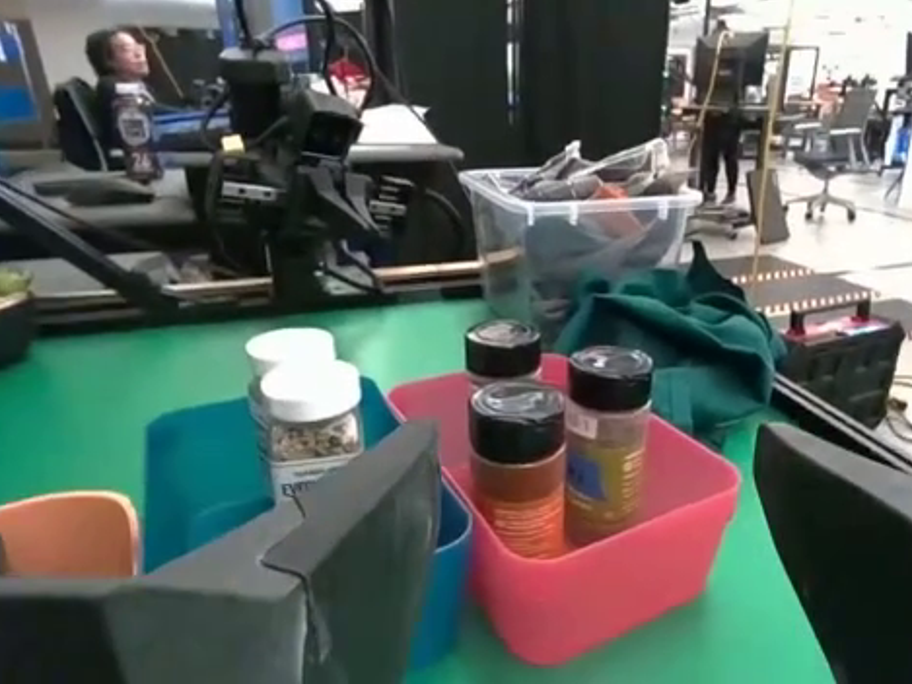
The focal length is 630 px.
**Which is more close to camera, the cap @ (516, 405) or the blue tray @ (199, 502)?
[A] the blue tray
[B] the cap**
[B]

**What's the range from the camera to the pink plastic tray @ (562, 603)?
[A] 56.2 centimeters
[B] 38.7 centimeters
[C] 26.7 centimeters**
[C]

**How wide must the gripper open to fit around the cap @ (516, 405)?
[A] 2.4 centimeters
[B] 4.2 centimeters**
[B]

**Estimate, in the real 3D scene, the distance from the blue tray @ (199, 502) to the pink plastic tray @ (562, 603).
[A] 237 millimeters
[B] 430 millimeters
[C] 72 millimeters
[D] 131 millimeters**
[A]

